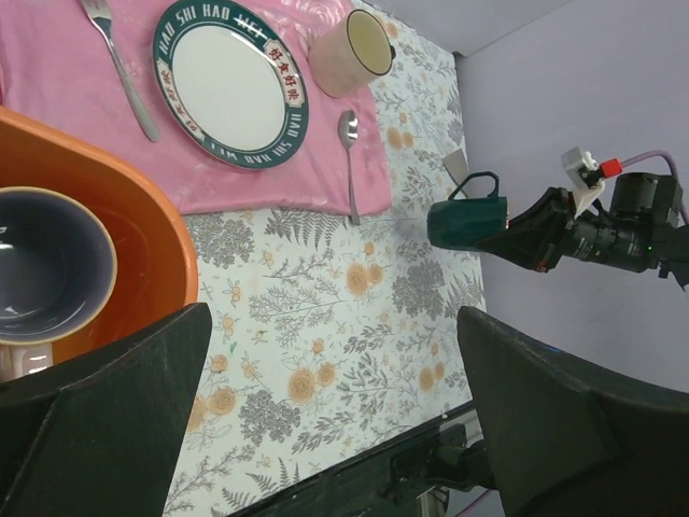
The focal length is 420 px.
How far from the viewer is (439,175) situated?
798mm

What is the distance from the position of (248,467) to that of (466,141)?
783 mm

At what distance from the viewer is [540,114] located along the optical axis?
2.693 ft

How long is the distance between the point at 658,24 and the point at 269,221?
2.378ft

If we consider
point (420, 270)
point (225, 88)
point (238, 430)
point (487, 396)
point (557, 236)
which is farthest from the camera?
point (420, 270)

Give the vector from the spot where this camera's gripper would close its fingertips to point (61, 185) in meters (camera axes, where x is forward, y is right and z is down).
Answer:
(0.114, -0.171, -0.066)

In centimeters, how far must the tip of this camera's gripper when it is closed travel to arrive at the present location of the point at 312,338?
39.7

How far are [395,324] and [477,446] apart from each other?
213 mm

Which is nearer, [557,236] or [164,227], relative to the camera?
[164,227]

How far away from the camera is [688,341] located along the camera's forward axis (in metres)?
0.66

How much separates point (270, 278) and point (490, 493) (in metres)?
0.61

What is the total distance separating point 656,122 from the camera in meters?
0.69

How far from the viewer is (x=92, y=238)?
0.841 ft

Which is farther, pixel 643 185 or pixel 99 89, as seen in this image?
pixel 643 185

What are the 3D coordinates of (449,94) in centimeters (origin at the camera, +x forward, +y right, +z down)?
(86.5, 23.4, -34.6)

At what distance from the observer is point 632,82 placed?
71.5cm

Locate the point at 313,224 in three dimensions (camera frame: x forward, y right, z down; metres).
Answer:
(0.563, -0.030, -0.050)

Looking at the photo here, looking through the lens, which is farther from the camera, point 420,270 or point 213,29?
point 420,270

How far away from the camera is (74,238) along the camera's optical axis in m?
0.28

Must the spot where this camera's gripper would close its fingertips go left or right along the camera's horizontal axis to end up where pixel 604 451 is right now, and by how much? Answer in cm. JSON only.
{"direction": "right", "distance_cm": 4.5}

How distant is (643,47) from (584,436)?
34.80 inches

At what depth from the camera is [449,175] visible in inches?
32.43

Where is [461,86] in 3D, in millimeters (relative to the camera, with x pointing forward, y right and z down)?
(942, 281, -394)

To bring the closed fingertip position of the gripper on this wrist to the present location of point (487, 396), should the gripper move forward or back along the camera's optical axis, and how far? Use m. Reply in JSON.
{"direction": "back", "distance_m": 0.030}

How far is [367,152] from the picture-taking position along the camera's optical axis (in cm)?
64.1

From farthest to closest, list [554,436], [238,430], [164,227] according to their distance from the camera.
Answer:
1. [238,430]
2. [164,227]
3. [554,436]

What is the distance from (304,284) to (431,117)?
0.46 m
